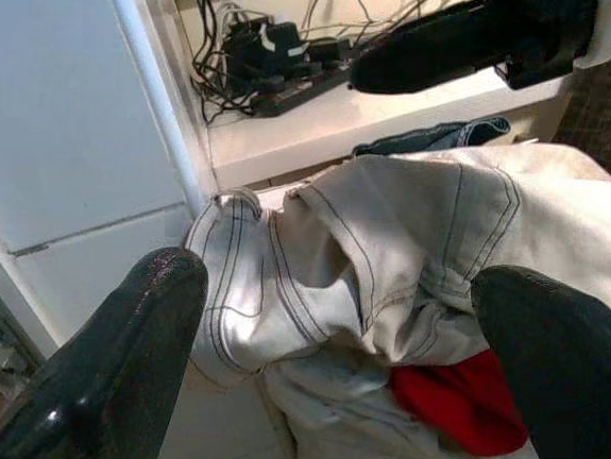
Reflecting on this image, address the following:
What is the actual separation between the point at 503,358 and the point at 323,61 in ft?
2.697

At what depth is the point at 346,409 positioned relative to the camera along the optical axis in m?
0.317

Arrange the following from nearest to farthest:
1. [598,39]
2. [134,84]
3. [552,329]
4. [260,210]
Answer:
[552,329]
[598,39]
[134,84]
[260,210]

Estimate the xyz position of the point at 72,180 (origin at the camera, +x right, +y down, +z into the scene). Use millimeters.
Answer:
(-146, -31, 271)

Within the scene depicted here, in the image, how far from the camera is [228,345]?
9.78 inches

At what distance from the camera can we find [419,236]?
291 mm

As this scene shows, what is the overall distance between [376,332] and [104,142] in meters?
0.202

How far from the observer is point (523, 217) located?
11.51 inches

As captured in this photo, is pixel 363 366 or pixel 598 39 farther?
pixel 363 366

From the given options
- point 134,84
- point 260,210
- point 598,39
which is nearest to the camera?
point 598,39

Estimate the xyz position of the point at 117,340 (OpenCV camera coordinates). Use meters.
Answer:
(-0.027, 0.016, 0.063)

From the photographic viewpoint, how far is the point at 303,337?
0.820 feet

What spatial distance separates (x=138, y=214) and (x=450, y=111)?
541mm

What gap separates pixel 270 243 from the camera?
30.5 centimetres

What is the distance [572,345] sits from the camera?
2.75 inches

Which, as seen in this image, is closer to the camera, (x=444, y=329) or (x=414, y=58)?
(x=414, y=58)

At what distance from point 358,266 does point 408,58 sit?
0.111 meters

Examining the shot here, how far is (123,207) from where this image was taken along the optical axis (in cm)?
29.0

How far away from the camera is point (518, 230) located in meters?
0.293

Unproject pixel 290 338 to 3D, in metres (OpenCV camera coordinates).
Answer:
(-0.009, 0.063, 0.248)

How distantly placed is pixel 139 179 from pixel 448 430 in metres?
0.259
